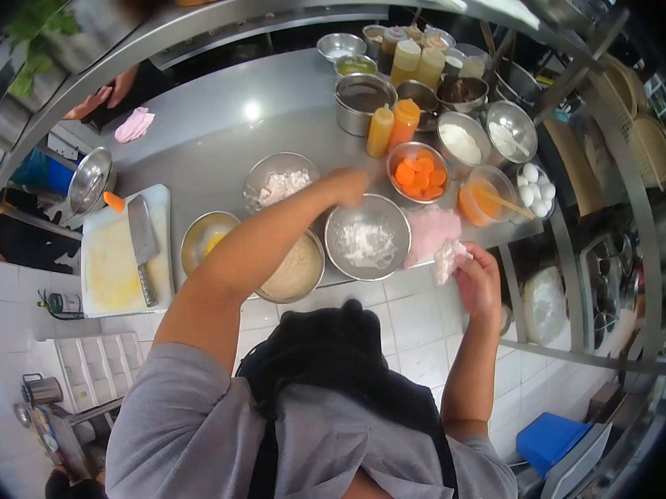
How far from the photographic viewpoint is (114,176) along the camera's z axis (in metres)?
0.570

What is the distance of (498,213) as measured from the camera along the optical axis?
1.926ft

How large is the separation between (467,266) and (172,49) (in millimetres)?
1895

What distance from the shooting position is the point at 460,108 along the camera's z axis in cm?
53.5

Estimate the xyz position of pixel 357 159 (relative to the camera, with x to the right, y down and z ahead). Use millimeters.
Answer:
(75, -270, 736)

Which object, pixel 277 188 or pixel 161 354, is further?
pixel 277 188

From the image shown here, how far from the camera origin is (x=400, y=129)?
0.514 m

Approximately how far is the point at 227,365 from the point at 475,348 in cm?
37.0

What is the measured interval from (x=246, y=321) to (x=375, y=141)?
116.1cm

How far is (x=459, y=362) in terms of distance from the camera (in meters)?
0.379

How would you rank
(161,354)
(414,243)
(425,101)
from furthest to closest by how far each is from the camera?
1. (425,101)
2. (414,243)
3. (161,354)

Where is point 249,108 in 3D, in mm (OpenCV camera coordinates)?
(-250, -433, 667)

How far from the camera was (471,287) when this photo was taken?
0.348 m

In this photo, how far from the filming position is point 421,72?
57.3 cm

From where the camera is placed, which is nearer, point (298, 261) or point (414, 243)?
point (298, 261)

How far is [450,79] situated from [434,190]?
329 mm

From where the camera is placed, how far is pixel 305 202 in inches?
14.83

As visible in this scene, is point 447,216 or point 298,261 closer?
point 298,261

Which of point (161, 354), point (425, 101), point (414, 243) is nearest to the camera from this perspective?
point (161, 354)

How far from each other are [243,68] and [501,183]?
884mm

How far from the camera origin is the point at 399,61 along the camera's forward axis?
0.564 m

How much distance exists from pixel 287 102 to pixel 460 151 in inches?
20.71

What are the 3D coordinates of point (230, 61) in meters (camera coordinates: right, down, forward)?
(-0.805, -1.538, 1.536)
